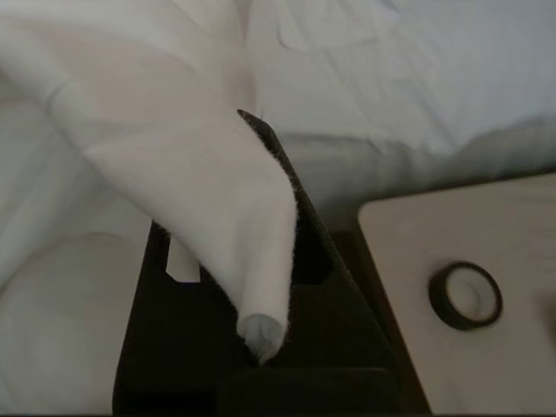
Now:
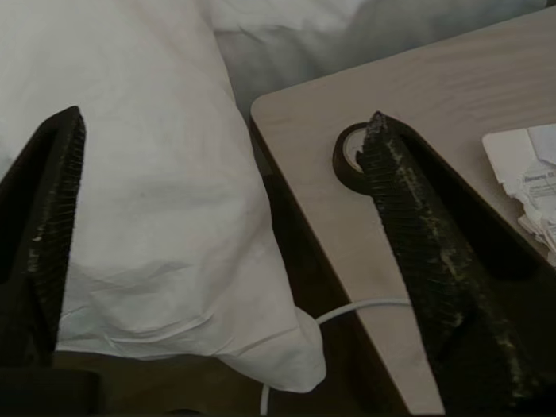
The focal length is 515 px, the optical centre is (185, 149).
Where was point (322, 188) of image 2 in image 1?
[419, 313]
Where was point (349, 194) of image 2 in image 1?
[442, 325]
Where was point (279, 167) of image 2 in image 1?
[382, 282]
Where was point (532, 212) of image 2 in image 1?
out of view
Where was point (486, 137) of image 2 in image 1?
out of view
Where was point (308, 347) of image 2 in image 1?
out of view
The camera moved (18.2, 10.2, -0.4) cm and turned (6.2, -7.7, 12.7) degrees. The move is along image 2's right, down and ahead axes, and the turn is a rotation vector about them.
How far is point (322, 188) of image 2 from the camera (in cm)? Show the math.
Match in image 1: (419, 313)
Lens distortion: small
Corrected for the turn = (419, 313) rotated by (-6.2, 7.7, -12.7) degrees = (561, 321)
Disparity in x = 561 − 322 = 239 px
Pixels from centre = 561 − 185 = 376 px
Depth = (focal length × move right − pixels from centre × move ahead) / disparity = (515 × 18.2 − 376 × (-0.4)) / 239 = (9373 − (-150.4)) / 239 = 9523.4 / 239 = 39.8 cm
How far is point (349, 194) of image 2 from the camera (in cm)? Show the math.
Match in image 1: (442, 325)
Lens distortion: small
Corrected for the turn = (442, 325) rotated by (-6.2, 7.7, -12.7) degrees = (593, 330)
Disparity in x = 593 − 349 = 244 px
Pixels from centre = 593 − 185 = 408 px
Depth = (focal length × move right − pixels from centre × move ahead) / disparity = (515 × 18.2 − 408 × (-0.4)) / 244 = (9373 − (-163.2)) / 244 = 9536.2 / 244 = 39.1 cm
